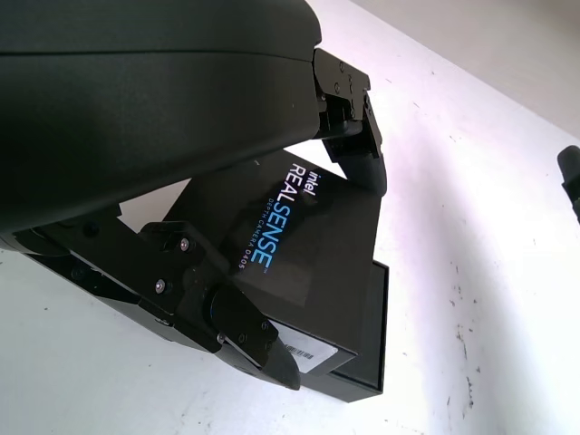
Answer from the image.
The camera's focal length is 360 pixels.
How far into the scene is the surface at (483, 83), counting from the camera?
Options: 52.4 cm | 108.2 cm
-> 52.4 cm
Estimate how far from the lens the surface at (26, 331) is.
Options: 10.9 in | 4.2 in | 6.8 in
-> 6.8 in
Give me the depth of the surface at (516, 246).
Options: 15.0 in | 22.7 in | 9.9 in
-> 15.0 in
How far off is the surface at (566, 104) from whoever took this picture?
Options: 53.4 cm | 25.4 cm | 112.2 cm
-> 53.4 cm
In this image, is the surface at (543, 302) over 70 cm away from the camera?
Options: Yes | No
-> No
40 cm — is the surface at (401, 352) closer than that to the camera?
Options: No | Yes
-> Yes
